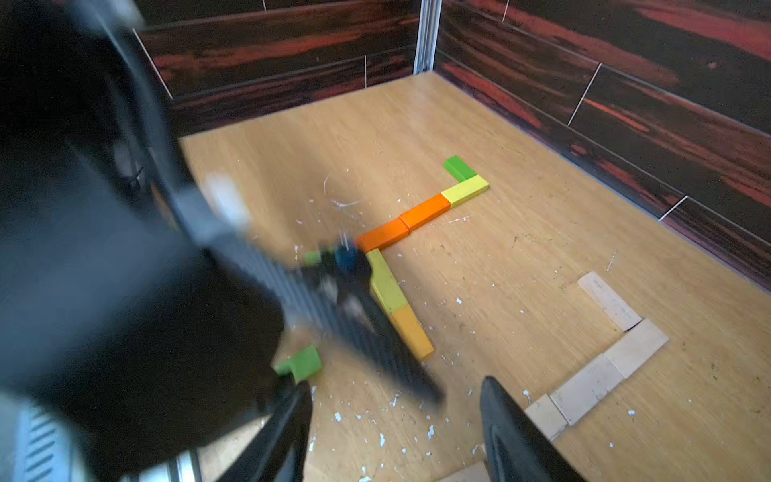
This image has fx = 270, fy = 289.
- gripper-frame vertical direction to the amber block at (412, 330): down
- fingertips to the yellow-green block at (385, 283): 261 mm
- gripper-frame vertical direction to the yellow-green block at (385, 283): down
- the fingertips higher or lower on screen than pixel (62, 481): higher
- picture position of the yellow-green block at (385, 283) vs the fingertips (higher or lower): higher
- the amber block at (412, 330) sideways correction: 26 mm to the right
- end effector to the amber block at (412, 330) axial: 179 mm
